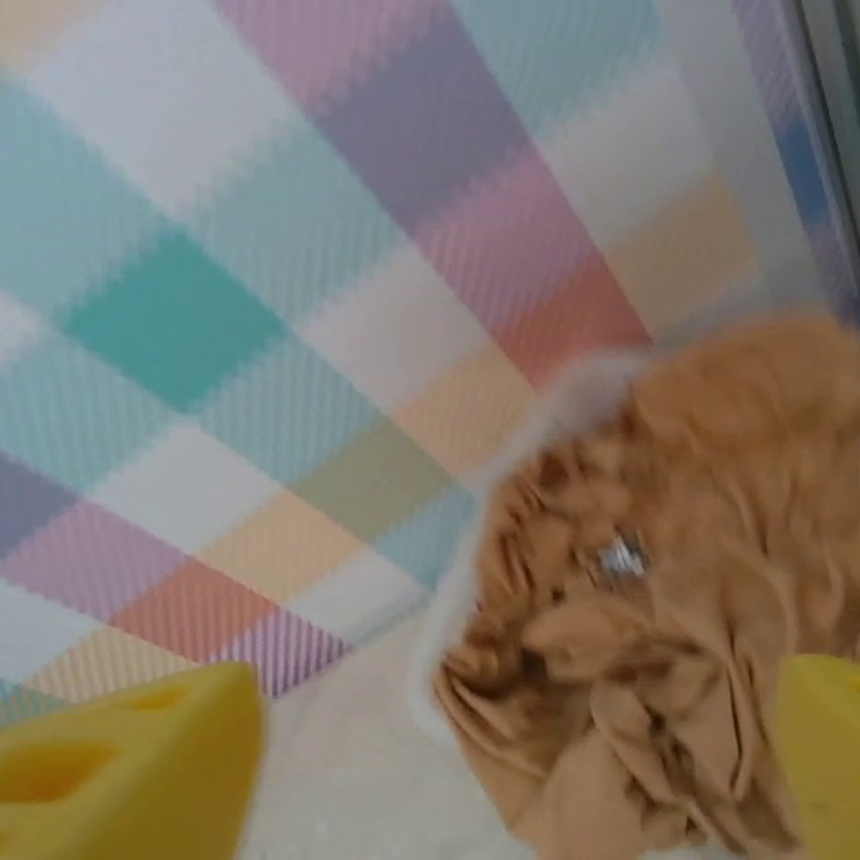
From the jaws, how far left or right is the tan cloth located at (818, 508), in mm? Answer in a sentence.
Laterally, the tan cloth located at (818, 508) lies away from the gripper tips by 158 mm right.

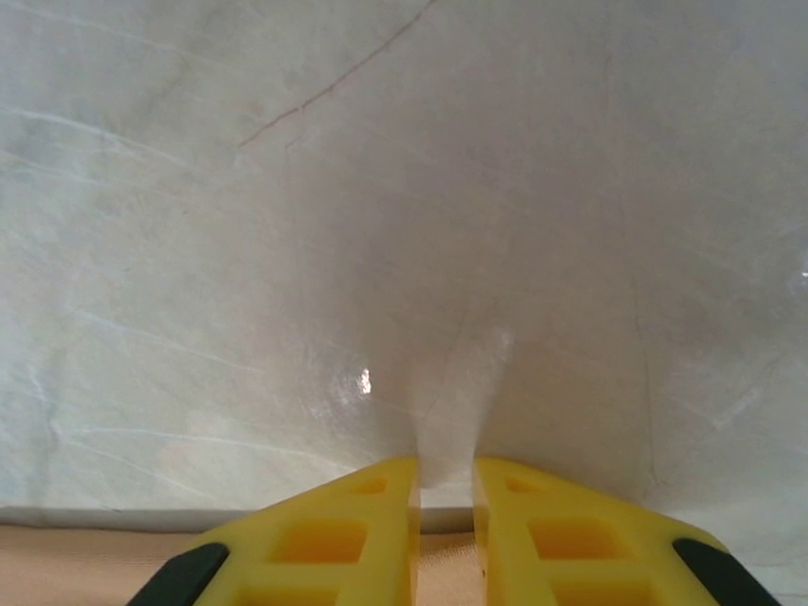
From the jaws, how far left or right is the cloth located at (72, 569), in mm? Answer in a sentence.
Laterally, the cloth located at (72, 569) lies away from the gripper tips by 87 mm left.

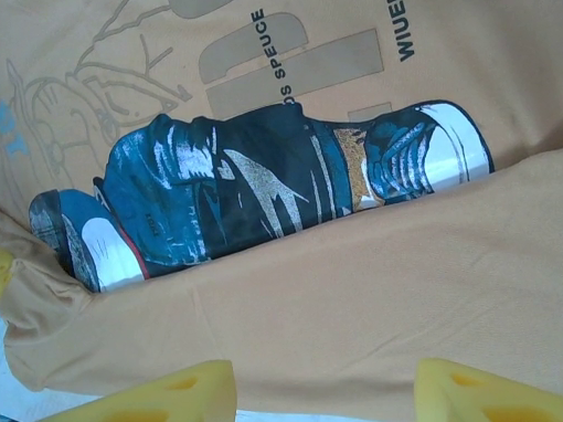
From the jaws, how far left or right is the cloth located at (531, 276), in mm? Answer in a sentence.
Laterally, the cloth located at (531, 276) lies away from the gripper tips by 83 mm right.

